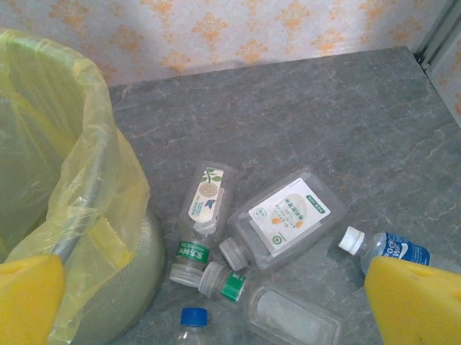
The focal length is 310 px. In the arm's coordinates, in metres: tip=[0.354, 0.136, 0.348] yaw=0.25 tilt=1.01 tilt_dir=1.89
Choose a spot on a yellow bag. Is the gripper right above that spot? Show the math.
Yellow bag: at (52, 175)
Where the gripper would land: (245, 321)
Offset right in the image ≈ -0.250 m
Offset up in the image ≈ 0.173 m
Image right, in the arm's axes = (cos(yaw), sin(yaw)) = (cos(0.25), sin(0.25)) = (0.969, 0.247)
Image up, in the arm's axes = (-sin(yaw), cos(yaw)) = (-0.247, 0.969)
Move = offset right × image right + offset up × image up = -0.250 × (0.969, 0.247) + 0.173 × (-0.247, 0.969) = (-0.285, 0.106) m
New position = tip + move = (0.354, 0.136) + (-0.285, 0.106) = (0.069, 0.242) m
Length of the move = √((-0.285)² + 0.106²) = 0.304 m
Lined up (within 0.02 m)? 0.304 ≥ 0.02, so no
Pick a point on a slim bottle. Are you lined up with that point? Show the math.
Slim bottle: at (208, 200)
Where the gripper would land: (245, 321)
Offset right in the image ≈ -0.040 m
Offset up in the image ≈ 0.139 m
Image right, in the arm's axes = (cos(yaw), sin(yaw)) = (cos(0.25), sin(0.25)) = (0.969, 0.247)
Image up, in the arm's axes = (-sin(yaw), cos(yaw)) = (-0.247, 0.969)
Move = offset right × image right + offset up × image up = -0.040 × (0.969, 0.247) + 0.139 × (-0.247, 0.969) = (-0.073, 0.125) m
New position = tip + move = (0.354, 0.136) + (-0.073, 0.125) = (0.281, 0.261) m
Length of the move = √((-0.073)² + 0.125²) = 0.145 m
Lined up (within 0.02 m)? 0.145 ≥ 0.02, so no
